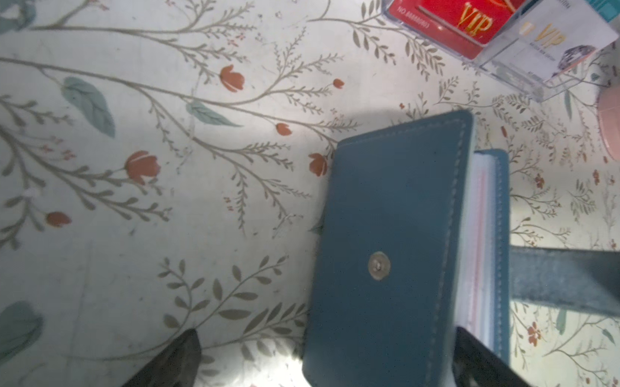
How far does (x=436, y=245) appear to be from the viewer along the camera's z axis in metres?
0.08

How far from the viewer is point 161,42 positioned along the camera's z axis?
11.1 centimetres

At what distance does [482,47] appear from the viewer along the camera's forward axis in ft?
0.60

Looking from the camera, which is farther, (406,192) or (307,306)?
(307,306)

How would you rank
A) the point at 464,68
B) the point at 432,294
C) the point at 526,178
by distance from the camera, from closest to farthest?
the point at 432,294
the point at 464,68
the point at 526,178

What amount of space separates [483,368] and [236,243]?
0.324 ft

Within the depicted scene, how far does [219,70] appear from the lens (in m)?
0.12

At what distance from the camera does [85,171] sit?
97mm

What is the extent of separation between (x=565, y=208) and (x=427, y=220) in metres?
0.27

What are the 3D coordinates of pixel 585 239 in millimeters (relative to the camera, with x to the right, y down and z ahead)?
(294, 46, 249)

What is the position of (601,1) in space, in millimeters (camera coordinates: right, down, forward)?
(217, -133, 177)

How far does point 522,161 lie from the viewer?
0.703ft

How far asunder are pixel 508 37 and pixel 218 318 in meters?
0.25

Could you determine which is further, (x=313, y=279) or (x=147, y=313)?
(x=313, y=279)

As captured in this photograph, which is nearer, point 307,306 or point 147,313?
point 147,313

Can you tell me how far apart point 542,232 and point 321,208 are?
8.84 inches

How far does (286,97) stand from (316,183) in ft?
0.14

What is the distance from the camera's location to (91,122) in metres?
0.10

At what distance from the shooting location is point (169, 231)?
10.5 cm

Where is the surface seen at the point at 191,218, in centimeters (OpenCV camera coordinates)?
(-4.9, 1.0, 10.8)

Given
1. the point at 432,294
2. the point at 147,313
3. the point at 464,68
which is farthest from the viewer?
the point at 464,68

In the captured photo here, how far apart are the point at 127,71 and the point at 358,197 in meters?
0.11

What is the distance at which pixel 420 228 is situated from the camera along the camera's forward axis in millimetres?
83
